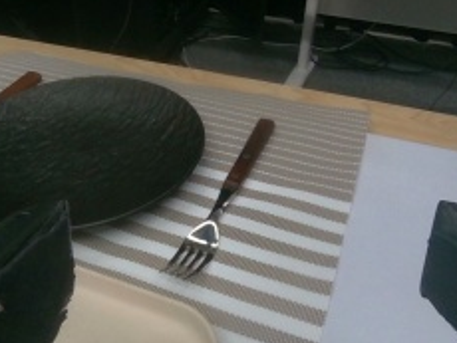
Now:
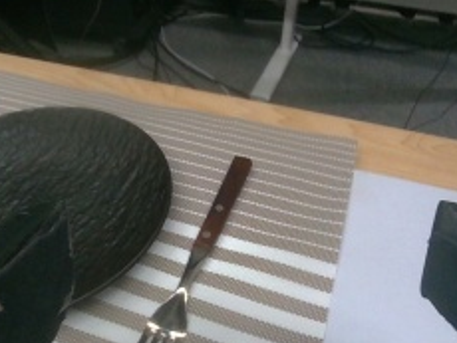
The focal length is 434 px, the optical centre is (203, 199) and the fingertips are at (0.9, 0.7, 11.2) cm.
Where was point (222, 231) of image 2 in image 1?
[248, 176]
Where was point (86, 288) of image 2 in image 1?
[131, 207]
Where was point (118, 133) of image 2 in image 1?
[156, 97]
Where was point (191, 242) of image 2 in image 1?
[221, 183]
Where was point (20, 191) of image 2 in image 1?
[71, 141]
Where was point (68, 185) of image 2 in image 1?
[112, 138]
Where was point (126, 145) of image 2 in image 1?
[163, 106]
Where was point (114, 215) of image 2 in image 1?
[153, 159]
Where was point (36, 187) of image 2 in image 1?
[85, 138]
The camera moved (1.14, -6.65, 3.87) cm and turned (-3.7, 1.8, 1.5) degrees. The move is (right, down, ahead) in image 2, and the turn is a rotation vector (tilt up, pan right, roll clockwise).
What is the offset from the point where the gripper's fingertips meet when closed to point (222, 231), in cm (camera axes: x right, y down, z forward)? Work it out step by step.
Same point in image 1: (248, 176)
Lens distortion: small
Without the rotation = (248, 176) rotated by (3.7, -1.8, -1.5) degrees = (233, 147)
Disparity in y = 147 - 231 = -84 px
Pixels from centre = 147 - 199 = -52 px
Depth = (focal length × move down - pixels from centre × move ahead) / disparity = (434 × (-6.65) - (-52) × 3.87) / (-84) = (-2886.1 - (-201.24)) / (-84) = -2684.86 / (-84) = 32.0 cm
Right of the camera = (x - centre x) × depth / focal length = (222 - 203) × 32.0 / 434 = 1.4 cm
Down from the camera = (y - centre y) × depth / focal length = (231 - 199) × 32.0 / 434 = 2.4 cm
Offset = (right, down, depth) - fingertips = (1.4, 2.4, 32.0) - (0.9, 0.7, 11.2) = (0.5, 1.7, 20.8) cm
Would the fingertips close on that exact spot? no
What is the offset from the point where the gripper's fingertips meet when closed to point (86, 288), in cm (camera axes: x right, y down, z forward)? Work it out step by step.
Same point in image 1: (131, 207)
Lens distortion: small
Without the rotation = (131, 207) rotated by (3.7, -1.8, -1.5) degrees = (117, 181)
Disparity in y = 181 - 288 = -107 px
Pixels from centre = 181 - 199 = -18 px
Depth = (focal length × move down - pixels from centre × move ahead) / disparity = (434 × (-6.65) - (-18) × 3.87) / (-107) = (-2886.1 - (-69.66)) / (-107) = -2816.44 / (-107) = 26.3 cm
Right of the camera = (x - centre x) × depth / focal length = (86 - 203) × 26.3 / 434 = -7.1 cm
Down from the camera = (y - centre y) × depth / focal length = (288 - 199) × 26.3 / 434 = 5.4 cm
Offset = (right, down, depth) - fingertips = (-7.1, 5.4, 26.3) - (0.9, 0.7, 11.2) = (-8.0, 4.7, 15.1) cm
Would the fingertips close on that exact spot? no
